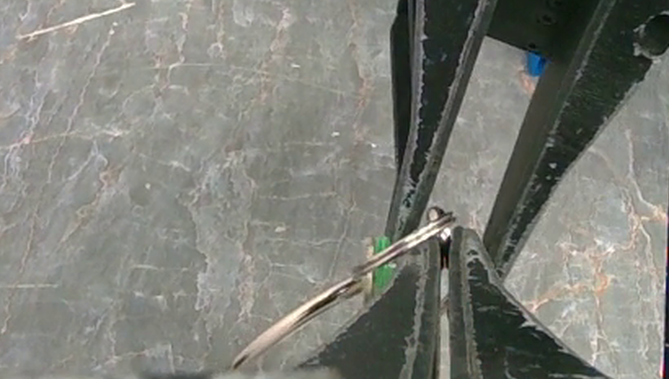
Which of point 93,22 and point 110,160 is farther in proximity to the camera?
point 93,22

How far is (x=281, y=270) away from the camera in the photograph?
381mm

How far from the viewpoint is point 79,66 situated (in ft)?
1.44

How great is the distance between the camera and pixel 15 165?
0.40 m

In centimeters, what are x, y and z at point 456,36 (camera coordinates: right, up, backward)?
(2.6, 3.2, -14.7)

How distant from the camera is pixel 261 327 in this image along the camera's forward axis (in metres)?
0.36

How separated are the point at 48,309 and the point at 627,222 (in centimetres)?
32.2

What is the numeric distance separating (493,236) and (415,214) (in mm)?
22

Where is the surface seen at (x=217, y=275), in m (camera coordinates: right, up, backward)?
(-0.057, -0.043, -0.376)

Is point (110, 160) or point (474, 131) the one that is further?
point (474, 131)

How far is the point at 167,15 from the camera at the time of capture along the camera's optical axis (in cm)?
46.8

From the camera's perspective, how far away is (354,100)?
448 millimetres

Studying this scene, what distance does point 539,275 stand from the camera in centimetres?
39.4

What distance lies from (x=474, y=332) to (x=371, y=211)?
31.4cm

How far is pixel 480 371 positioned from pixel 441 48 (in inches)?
3.42

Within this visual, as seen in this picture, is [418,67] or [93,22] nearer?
[418,67]

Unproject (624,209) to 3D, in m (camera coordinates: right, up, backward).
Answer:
(0.183, -0.013, -0.425)

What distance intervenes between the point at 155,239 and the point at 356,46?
0.601 feet

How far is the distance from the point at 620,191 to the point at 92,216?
30.9cm

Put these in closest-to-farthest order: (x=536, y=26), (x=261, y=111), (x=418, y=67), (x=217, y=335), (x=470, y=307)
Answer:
(x=470, y=307), (x=418, y=67), (x=536, y=26), (x=217, y=335), (x=261, y=111)

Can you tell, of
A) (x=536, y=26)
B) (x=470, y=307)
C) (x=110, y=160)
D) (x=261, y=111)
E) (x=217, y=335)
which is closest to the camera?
(x=470, y=307)

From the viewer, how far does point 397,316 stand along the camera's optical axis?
99mm

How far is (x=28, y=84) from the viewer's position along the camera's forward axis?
428 millimetres
